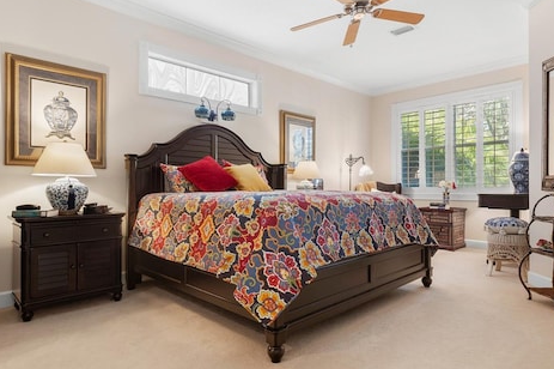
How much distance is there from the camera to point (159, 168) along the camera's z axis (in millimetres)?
3762

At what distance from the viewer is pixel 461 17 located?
3906mm

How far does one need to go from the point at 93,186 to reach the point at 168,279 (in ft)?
4.16

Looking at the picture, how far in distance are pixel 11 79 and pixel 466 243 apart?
6172 millimetres

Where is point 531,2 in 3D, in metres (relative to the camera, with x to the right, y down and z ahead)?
(2.55, -1.82, 3.46)

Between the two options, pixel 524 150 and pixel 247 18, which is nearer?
pixel 247 18

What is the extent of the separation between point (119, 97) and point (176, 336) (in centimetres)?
250

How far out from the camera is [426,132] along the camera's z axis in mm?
6236

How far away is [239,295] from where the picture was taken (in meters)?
2.05

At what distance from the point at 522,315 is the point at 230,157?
3.35 metres

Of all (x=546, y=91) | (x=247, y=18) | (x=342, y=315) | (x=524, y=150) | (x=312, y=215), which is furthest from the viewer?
(x=524, y=150)

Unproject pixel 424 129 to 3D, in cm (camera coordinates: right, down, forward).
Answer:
(266, -98, 626)

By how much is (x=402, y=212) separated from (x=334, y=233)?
104cm

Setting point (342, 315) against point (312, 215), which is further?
point (342, 315)

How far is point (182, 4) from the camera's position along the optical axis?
3668mm

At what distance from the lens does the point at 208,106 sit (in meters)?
4.34

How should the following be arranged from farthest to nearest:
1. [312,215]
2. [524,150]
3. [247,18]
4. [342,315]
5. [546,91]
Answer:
[524,150], [247,18], [546,91], [342,315], [312,215]

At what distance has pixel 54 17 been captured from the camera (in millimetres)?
3225

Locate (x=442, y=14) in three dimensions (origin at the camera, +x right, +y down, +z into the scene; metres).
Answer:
(1.84, -1.88, 3.85)

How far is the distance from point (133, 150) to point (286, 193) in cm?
207

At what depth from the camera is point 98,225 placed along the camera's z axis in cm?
293

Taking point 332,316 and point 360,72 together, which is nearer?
point 332,316

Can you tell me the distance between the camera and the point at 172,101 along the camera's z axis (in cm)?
407
